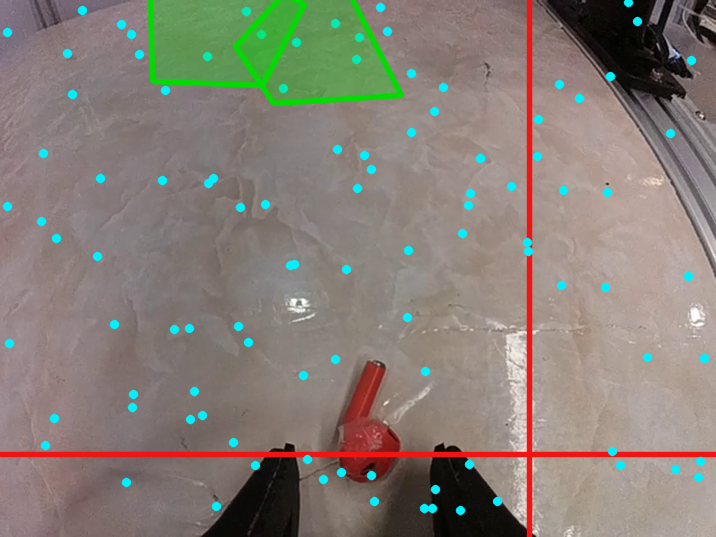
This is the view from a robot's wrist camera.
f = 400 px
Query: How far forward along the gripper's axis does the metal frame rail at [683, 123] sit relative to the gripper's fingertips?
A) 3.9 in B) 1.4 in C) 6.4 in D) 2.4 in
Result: C) 6.4 in
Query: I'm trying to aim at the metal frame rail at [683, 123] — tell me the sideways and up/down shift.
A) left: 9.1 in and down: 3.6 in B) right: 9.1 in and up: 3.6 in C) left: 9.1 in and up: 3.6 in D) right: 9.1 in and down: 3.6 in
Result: B) right: 9.1 in and up: 3.6 in
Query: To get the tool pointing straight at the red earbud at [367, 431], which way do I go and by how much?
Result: Right: 0.0 in and up: 0.3 in
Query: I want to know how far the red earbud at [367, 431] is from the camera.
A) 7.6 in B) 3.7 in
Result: B) 3.7 in
